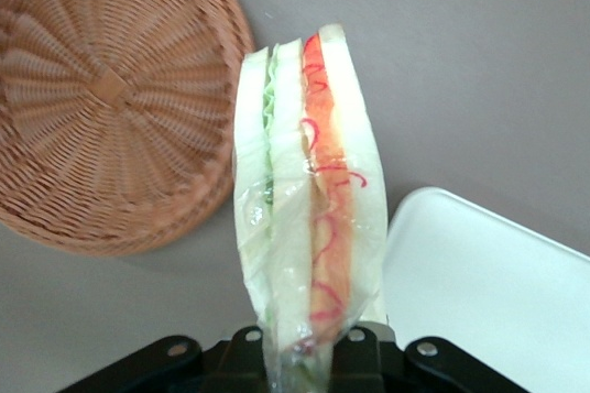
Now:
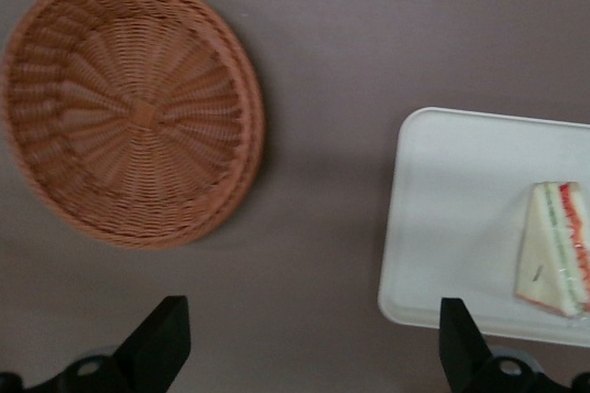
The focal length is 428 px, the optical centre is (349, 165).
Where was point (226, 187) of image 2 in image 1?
[179, 206]
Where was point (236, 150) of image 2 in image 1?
[206, 164]
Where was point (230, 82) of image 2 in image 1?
[226, 85]
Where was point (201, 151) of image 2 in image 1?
[164, 152]
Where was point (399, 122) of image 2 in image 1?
[401, 193]
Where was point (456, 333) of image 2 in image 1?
on the gripper
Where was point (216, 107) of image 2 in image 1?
[199, 107]
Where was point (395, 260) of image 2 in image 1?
hidden
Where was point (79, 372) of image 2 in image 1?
on the gripper
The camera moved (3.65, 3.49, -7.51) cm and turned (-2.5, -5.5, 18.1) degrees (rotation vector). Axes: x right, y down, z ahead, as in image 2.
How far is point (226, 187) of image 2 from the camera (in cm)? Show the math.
Same point in image 1: (179, 206)
Lens distortion: small
Without the rotation = (179, 206) rotated by (2.5, 5.5, -18.1) degrees = (242, 229)
Parallax in y = 229 - 187 = 42 px
Pixels from centre = 229 - 165 = 64 px
Depth = (focal length × move down - pixels from centre × move ahead) / parallax = (428 × 3.49 - 64 × (-7.51)) / 42 = (1493.72 - (-480.64)) / 42 = 1974.36 / 42 = 47.0 cm
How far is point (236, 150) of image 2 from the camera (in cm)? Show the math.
Same point in image 1: (206, 164)
Lens distortion: small
Without the rotation = (206, 164) rotated by (2.5, 5.5, -18.1) degrees = (254, 183)
Parallax in y = 183 - 150 = 33 px
Pixels from centre = 183 - 165 = 18 px
Depth = (focal length × move down - pixels from centre × move ahead) / parallax = (428 × 3.49 - 18 × (-7.51)) / 33 = (1493.72 - (-135.18)) / 33 = 1628.9 / 33 = 49.4 cm
